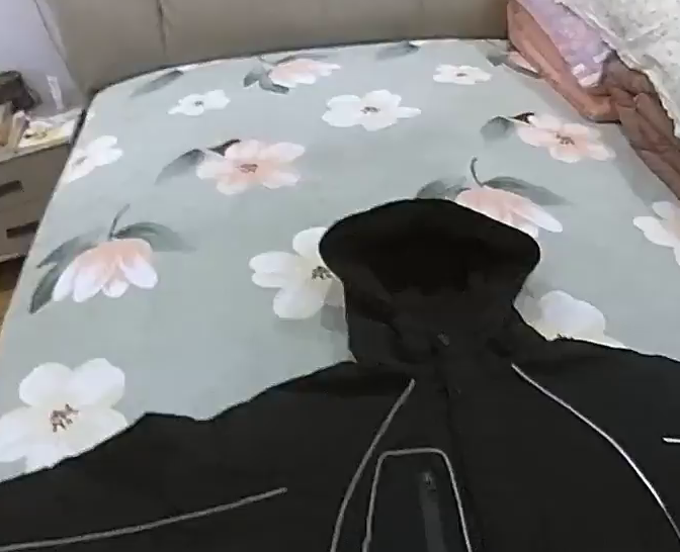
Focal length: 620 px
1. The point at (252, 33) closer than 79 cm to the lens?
Nope.
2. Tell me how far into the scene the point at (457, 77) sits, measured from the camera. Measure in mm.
About 1467 mm from the camera.
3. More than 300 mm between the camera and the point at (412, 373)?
Yep.
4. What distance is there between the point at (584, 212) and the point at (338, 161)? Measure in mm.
It's about 445 mm.
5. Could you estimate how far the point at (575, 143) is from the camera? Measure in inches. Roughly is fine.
It's about 47 in away.
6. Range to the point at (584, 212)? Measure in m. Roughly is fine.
That's 1.00 m.
